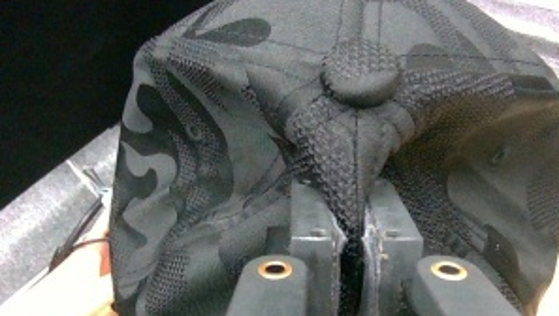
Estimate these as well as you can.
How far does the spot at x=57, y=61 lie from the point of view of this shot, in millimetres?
I'd say 1261 mm.

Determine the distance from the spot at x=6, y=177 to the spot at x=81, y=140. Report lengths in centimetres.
Just about 24.8 cm.

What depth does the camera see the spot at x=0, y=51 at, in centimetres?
About 114.9 cm from the camera.

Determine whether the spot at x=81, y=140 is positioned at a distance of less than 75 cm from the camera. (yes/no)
No

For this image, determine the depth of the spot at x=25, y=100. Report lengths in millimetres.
1252 mm or so.

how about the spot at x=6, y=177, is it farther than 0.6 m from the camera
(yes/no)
Yes

